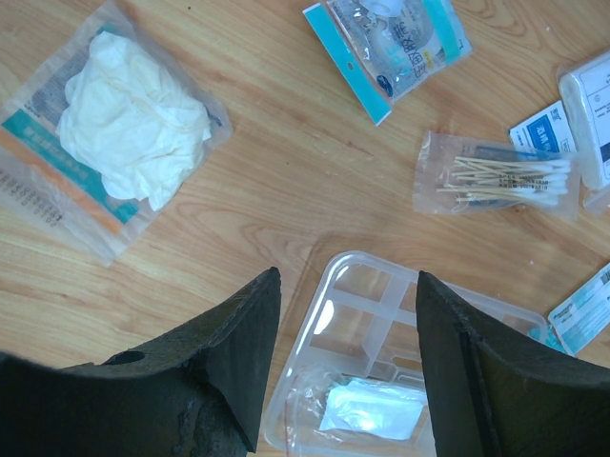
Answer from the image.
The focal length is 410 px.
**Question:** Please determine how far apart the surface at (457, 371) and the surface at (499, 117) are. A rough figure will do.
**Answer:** About 26 centimetres.

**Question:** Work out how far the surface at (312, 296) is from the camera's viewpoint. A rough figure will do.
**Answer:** About 30 centimetres.

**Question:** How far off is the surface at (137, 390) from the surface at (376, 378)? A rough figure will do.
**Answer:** About 28 centimetres.

